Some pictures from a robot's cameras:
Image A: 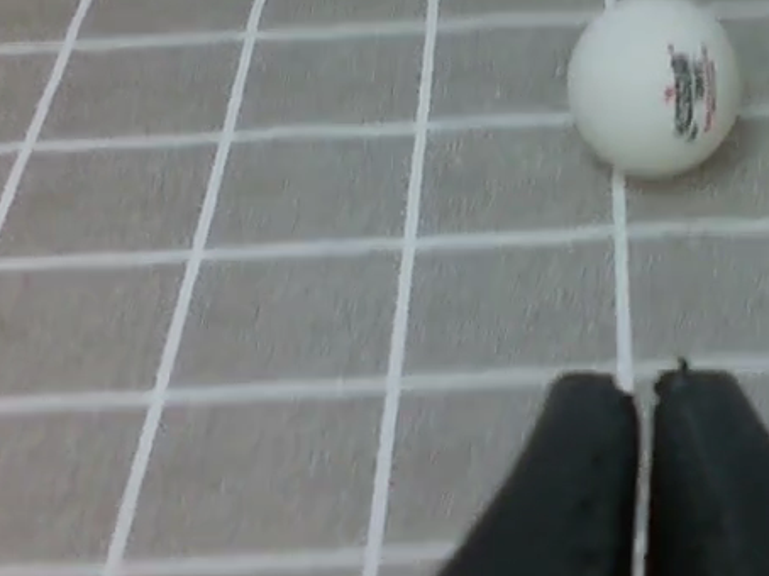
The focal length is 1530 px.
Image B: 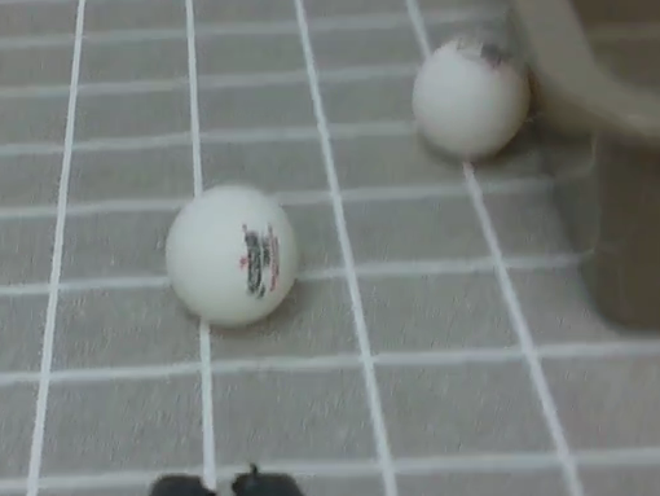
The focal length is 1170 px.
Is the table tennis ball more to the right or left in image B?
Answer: Left
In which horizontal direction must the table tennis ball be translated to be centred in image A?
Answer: Left
